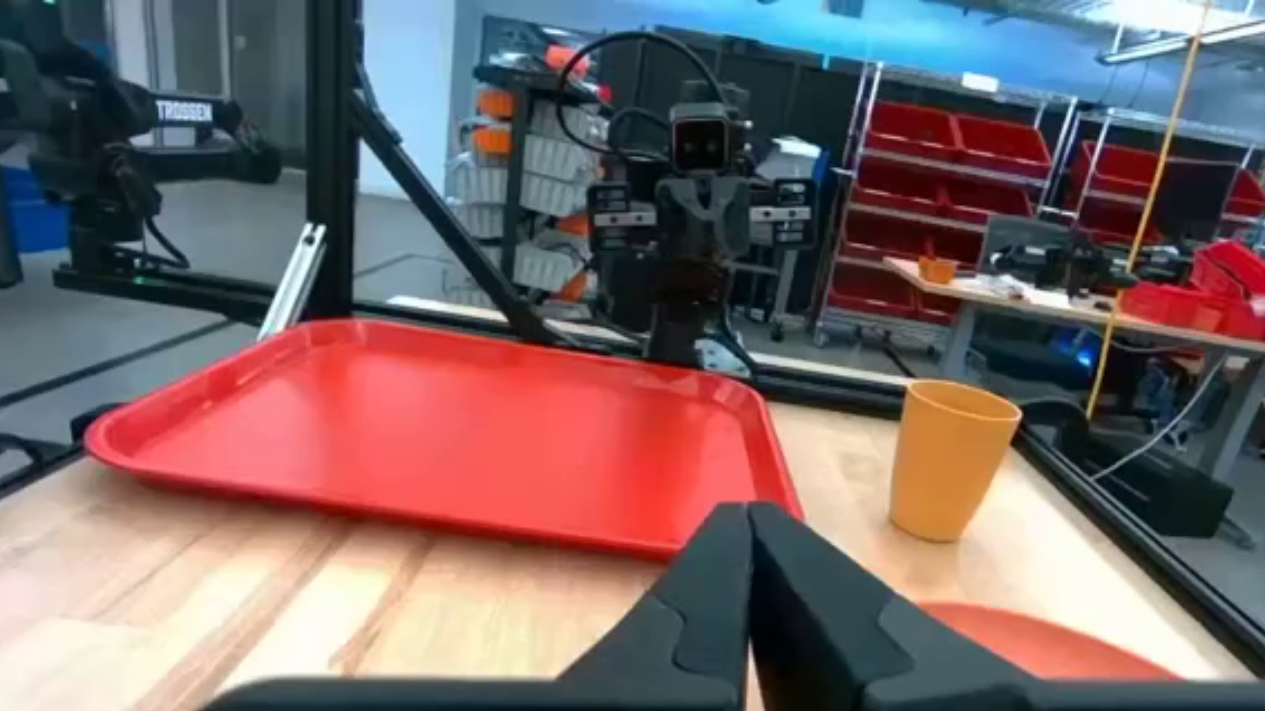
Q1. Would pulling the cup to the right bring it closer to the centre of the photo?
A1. no

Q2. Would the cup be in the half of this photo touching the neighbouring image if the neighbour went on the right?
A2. yes

